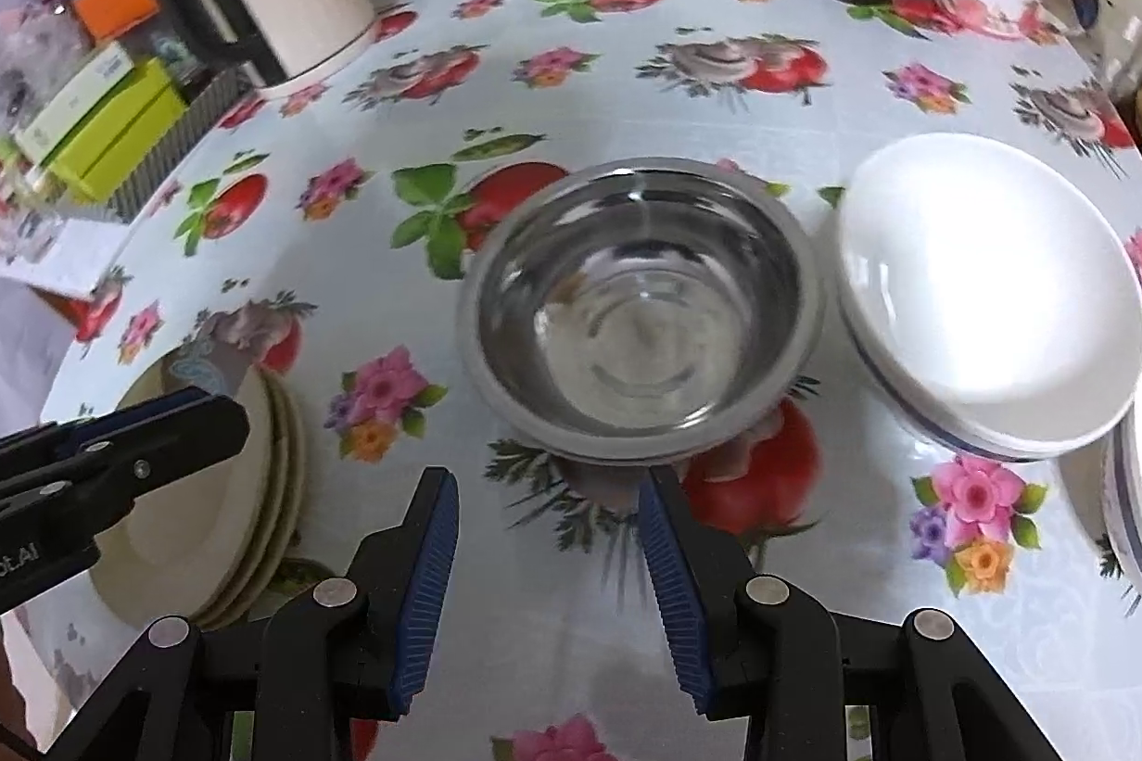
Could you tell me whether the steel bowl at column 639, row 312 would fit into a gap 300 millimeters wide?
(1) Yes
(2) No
1
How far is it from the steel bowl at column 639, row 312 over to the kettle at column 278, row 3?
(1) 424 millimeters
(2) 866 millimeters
1
